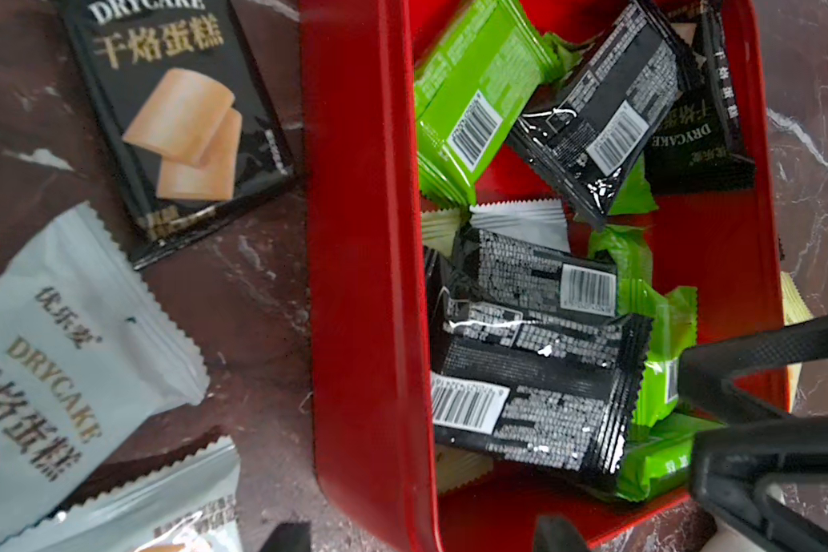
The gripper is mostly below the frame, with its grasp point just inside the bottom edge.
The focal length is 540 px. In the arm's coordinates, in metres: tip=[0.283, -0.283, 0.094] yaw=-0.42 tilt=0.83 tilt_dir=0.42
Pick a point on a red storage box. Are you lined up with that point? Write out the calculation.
Red storage box: pixel (359, 190)
Going straight down, the gripper lands at: (260, 447)
Error right in the image ~ 0.010 m
Error up in the image ~ 0.066 m
Image right, in the arm's axes = (cos(yaw), sin(yaw)) = (cos(-0.42), sin(-0.42)) = (0.913, -0.408)
Image up, in the arm's axes = (-sin(yaw), cos(yaw)) = (0.408, 0.913)
Move = error right * image right + error up * image up = 0.010 * (0.913, -0.408) + 0.066 * (0.408, 0.913) = (0.036, 0.056) m
New position = tip + move = (0.283, -0.283) + (0.036, 0.056) = (0.319, -0.227) m
Distance to move = sqrt(0.036**2 + 0.056**2) = 0.067 m
Lined up (within 0.02 m)? 0.067 >= 0.02, so no
